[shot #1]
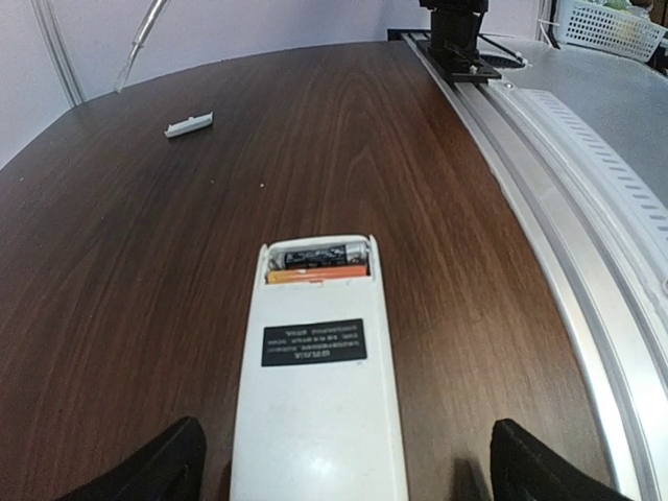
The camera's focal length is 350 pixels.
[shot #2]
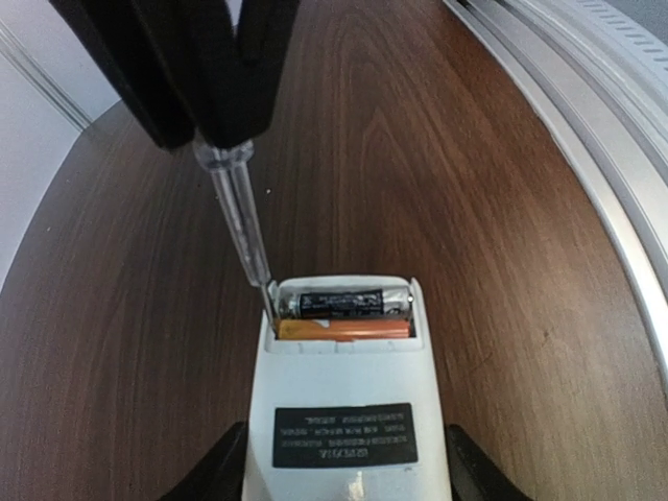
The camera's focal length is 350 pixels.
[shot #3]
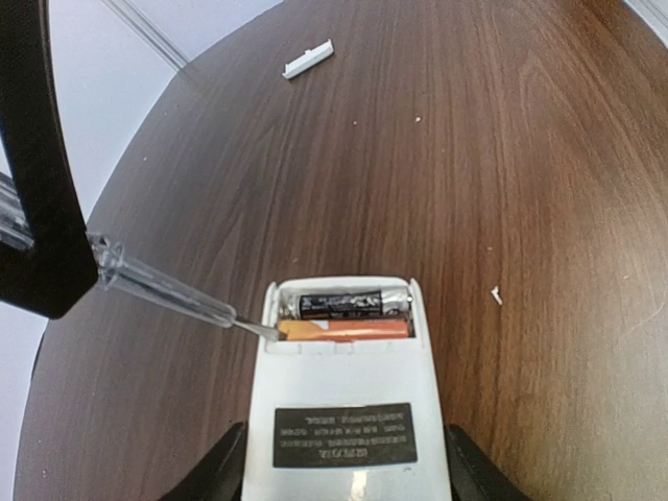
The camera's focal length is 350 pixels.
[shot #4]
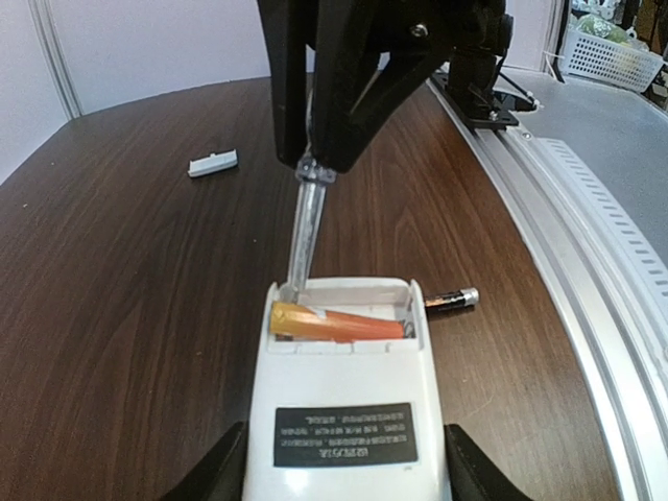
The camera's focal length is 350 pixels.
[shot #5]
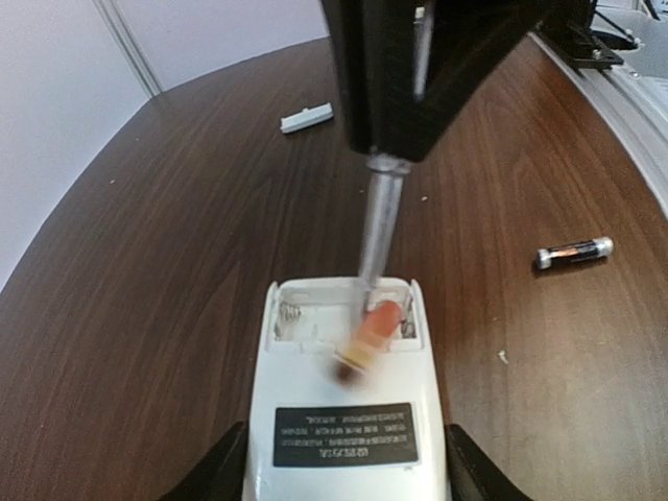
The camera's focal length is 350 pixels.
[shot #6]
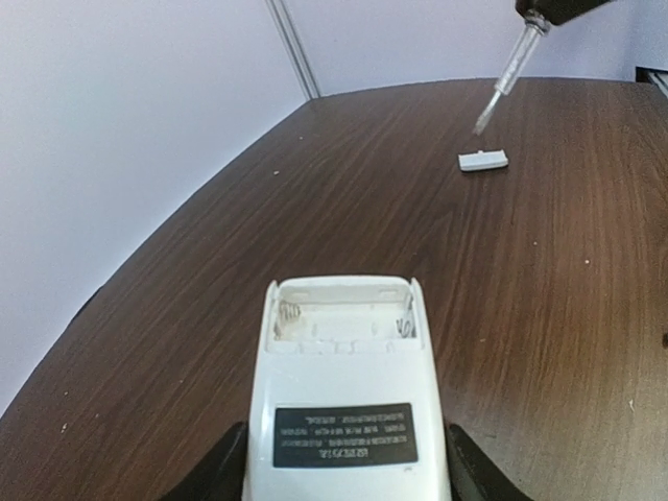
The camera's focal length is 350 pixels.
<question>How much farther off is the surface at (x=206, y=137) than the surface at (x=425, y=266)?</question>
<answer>31.4 cm</answer>
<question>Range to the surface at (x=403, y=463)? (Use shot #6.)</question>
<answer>7.6 cm</answer>
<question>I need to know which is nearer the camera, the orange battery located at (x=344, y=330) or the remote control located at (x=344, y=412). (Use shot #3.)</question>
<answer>The remote control</answer>
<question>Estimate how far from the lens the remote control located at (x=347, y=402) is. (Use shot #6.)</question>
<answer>8.9 cm</answer>
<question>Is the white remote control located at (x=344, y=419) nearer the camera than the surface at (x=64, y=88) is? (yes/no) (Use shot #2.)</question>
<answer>Yes</answer>
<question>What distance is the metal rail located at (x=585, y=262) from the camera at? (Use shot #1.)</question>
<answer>15.4 cm</answer>
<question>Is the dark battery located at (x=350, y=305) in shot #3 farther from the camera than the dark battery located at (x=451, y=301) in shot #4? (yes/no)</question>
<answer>No</answer>
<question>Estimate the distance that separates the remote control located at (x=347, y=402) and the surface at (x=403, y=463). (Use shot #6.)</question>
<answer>2.3 cm</answer>
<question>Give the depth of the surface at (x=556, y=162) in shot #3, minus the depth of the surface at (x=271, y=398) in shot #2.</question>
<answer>3.3 cm</answer>
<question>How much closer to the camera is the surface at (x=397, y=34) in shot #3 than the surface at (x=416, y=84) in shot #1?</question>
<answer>10.8 cm</answer>
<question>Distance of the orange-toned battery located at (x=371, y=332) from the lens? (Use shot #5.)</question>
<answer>10.7 cm</answer>
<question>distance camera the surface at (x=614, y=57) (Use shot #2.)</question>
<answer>14.7 cm</answer>
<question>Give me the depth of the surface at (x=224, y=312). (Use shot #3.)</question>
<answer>9.3 cm</answer>
